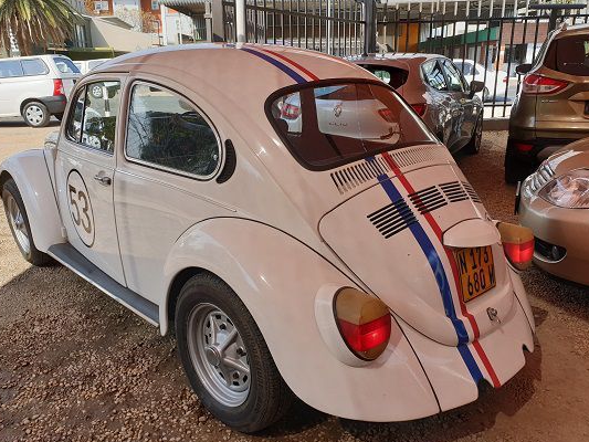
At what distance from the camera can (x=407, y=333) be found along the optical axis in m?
2.08

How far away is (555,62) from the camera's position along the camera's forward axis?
5614 mm

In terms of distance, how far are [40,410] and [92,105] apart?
1.85 m

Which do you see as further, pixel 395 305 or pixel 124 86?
pixel 124 86

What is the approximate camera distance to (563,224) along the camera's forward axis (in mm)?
3204

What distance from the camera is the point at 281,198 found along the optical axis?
7.21 ft

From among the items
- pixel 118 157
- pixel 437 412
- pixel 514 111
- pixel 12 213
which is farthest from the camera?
pixel 514 111

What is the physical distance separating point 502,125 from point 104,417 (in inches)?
407

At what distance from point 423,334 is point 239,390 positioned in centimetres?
87

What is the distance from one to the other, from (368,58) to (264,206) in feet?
15.4

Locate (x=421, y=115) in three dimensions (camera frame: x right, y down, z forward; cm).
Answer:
(139, -116, 597)

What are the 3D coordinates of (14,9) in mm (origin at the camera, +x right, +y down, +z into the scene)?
(-13692, -10360, 26243)

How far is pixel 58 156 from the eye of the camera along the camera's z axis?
3.63 m

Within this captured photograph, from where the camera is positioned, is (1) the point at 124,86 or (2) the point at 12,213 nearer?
(1) the point at 124,86

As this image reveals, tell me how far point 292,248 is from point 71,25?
32406mm

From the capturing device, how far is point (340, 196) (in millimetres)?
2246

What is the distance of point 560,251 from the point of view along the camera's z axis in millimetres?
3253

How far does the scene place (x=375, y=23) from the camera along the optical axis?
405 inches

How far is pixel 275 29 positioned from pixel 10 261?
4.86 m

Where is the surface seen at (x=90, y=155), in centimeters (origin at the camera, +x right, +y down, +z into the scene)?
(-123, -39, 322)

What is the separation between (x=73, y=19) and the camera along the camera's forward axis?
31.7 metres

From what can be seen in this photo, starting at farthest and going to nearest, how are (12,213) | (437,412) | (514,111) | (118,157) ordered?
1. (514,111)
2. (12,213)
3. (118,157)
4. (437,412)
